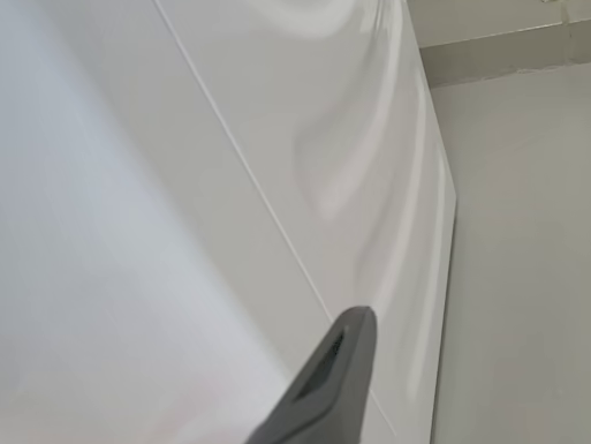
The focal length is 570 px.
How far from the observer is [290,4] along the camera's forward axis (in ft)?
1.105

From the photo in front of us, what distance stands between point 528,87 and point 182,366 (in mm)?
776

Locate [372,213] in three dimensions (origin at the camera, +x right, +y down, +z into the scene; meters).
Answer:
(0.057, -0.005, 0.424)

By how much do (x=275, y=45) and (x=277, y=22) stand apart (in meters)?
0.014

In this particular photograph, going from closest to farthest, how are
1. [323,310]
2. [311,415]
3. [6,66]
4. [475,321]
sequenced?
[311,415]
[6,66]
[323,310]
[475,321]

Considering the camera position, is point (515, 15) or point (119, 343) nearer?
point (119, 343)

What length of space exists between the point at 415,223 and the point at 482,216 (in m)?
0.205

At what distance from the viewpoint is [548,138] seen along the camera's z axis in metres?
0.753

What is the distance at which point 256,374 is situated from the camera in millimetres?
292

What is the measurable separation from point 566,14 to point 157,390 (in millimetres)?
861

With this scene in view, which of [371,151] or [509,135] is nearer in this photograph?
[371,151]

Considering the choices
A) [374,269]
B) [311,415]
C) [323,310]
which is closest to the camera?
[311,415]

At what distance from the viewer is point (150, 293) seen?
26.6 cm

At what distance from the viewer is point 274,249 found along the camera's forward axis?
0.292 meters

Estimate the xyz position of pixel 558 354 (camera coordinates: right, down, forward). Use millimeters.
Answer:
(249, 131, 500)

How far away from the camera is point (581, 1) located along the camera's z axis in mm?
880

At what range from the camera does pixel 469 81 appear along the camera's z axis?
95.5 centimetres

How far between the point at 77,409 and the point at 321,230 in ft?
0.542

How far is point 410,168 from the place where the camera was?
0.535 meters

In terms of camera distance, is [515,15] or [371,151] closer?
[371,151]

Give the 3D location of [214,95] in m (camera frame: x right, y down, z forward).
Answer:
(-0.032, -0.053, 0.261)

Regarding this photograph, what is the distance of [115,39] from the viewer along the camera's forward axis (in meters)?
0.215

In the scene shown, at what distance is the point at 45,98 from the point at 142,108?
0.029 meters
